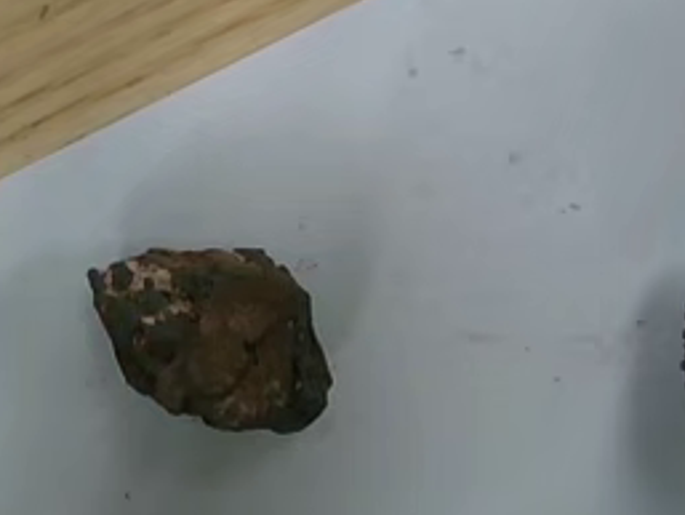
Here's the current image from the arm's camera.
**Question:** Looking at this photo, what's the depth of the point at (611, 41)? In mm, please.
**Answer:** about 123 mm

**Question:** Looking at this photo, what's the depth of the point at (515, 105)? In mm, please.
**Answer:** about 123 mm

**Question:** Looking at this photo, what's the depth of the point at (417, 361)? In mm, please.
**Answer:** about 129 mm

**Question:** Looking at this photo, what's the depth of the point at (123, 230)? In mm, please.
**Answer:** about 118 mm

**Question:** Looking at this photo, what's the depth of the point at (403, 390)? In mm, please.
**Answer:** about 130 mm

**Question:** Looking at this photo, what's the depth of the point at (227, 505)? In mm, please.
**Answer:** about 130 mm

